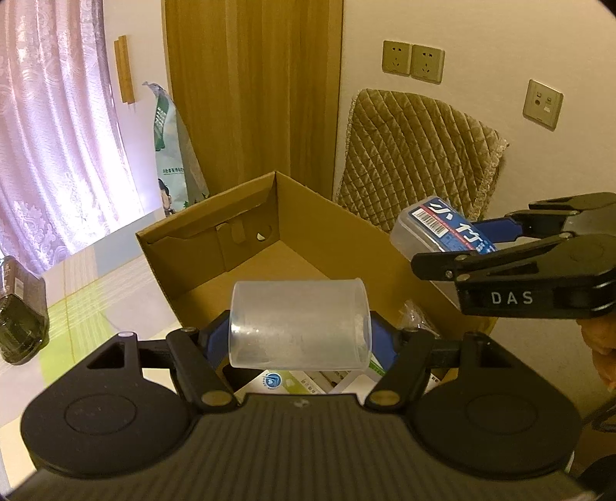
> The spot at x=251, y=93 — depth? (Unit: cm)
It's about 58.0 centimetres away.
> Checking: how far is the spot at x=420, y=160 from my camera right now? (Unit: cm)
63.2 centimetres or so.
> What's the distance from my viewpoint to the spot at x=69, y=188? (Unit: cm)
Estimated at 98.0 centimetres.
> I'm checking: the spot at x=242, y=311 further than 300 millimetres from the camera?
No.
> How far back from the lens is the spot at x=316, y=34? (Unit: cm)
Approximately 59.9 centimetres.
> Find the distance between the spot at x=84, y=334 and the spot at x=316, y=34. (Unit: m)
Around 0.820 metres.
